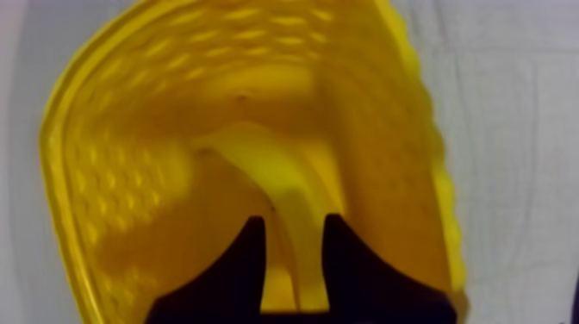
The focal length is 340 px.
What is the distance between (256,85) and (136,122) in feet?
0.28

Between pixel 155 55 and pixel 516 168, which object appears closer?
pixel 155 55

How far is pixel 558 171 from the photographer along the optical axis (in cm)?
20.7

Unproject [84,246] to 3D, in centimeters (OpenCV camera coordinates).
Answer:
(-11.9, 4.8, 16.4)

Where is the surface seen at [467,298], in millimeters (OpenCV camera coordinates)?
(139, 105, 218)

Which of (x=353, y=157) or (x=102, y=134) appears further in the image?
(x=353, y=157)

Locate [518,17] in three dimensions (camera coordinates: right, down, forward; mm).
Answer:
(195, -125, 214)

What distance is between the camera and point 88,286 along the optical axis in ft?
0.52

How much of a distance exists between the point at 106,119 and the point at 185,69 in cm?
5.9

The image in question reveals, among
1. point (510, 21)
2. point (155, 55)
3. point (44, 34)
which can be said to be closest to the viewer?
point (155, 55)

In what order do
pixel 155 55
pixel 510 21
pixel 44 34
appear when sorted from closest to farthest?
1. pixel 155 55
2. pixel 510 21
3. pixel 44 34

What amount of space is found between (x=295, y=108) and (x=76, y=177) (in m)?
0.15

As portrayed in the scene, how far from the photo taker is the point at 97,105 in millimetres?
172

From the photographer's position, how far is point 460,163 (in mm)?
224

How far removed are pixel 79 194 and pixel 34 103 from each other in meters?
0.21

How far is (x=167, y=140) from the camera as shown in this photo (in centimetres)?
22.3

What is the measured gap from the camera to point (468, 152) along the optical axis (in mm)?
223

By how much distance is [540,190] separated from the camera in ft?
0.69

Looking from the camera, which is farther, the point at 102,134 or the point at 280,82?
the point at 280,82

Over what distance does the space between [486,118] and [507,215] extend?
7.7 cm

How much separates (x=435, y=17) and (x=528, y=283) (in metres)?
0.23

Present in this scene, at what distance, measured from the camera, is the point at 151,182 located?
0.21m

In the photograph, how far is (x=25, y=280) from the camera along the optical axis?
287 millimetres
